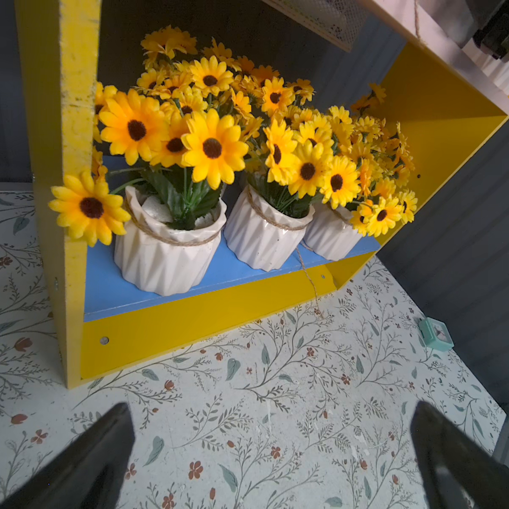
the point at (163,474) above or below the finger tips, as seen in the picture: Below.
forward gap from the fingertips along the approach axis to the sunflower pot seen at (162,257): 145 mm.
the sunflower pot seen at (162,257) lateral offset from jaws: Left 89 mm.
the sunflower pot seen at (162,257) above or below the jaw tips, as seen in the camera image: Above.
